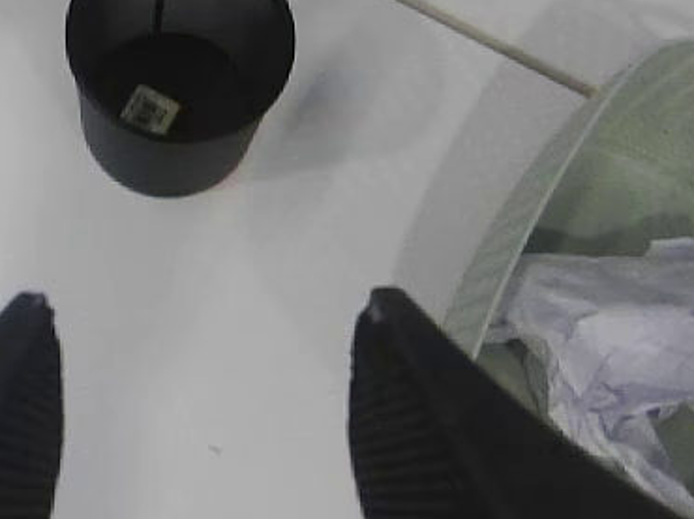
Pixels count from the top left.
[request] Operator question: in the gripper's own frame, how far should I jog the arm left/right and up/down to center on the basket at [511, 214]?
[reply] Right 12.6 centimeters, then down 11.1 centimeters
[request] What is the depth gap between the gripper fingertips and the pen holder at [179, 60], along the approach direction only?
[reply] 30.3 centimeters
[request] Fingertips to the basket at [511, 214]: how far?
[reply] 27.3 centimeters
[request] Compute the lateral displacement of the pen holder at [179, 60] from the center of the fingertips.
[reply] Left 0.6 centimeters
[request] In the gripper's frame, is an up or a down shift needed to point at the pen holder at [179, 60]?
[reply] Down
